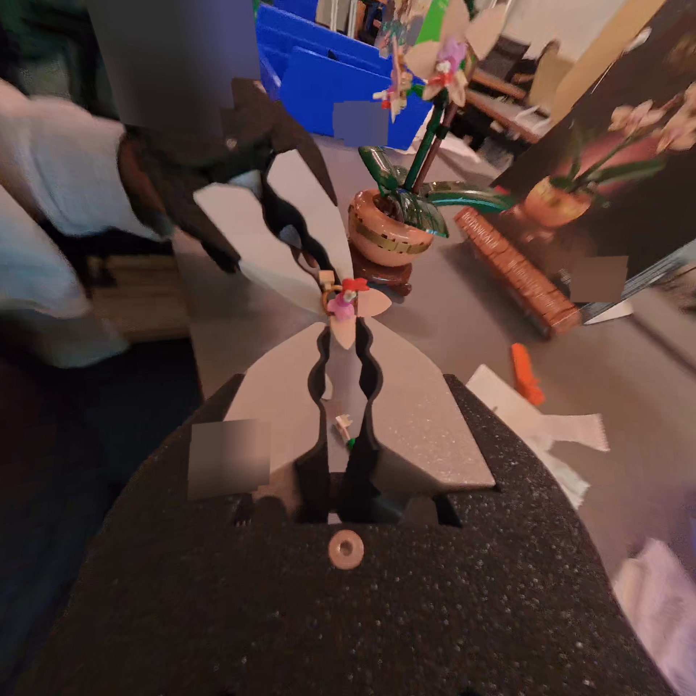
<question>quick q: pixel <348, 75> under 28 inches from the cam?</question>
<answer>yep</answer>
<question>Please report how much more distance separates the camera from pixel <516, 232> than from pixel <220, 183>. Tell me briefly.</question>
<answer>Approximately 6.9 inches.</answer>
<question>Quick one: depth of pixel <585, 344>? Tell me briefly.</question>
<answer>14.0 inches, roughly.</answer>
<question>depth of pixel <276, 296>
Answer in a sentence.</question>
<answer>The camera is 10.0 inches from pixel <276, 296>.</answer>
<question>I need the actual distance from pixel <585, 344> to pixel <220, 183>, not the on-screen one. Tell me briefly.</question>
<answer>Approximately 16.4 inches.</answer>
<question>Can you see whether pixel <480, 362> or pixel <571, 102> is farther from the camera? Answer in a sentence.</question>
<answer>The farther one is pixel <571, 102>.</answer>
